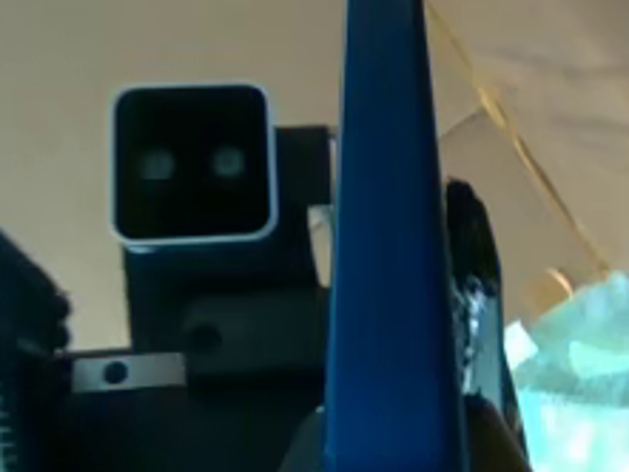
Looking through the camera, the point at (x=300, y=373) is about 21.4 centimetres away.
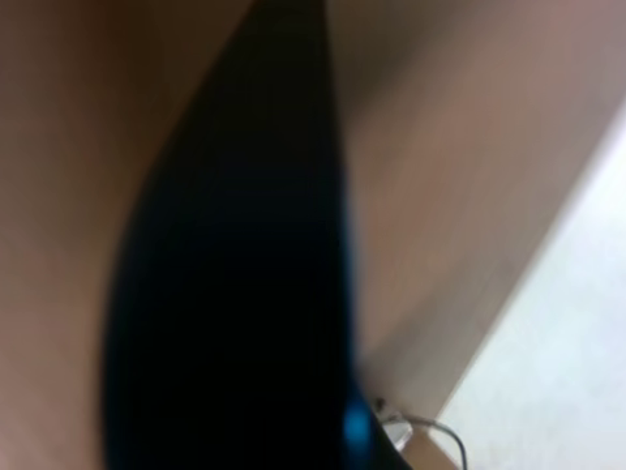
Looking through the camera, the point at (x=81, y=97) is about 9.5 centimetres away.
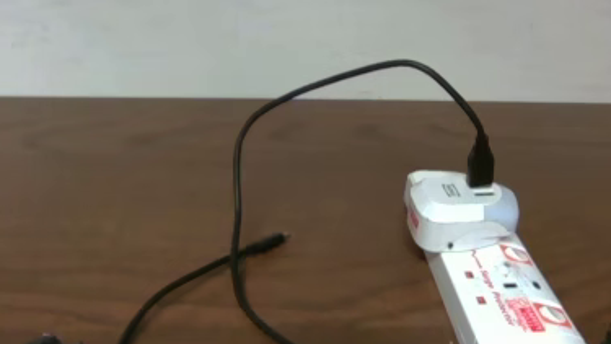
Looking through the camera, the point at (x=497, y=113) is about 59.4 centimetres away.
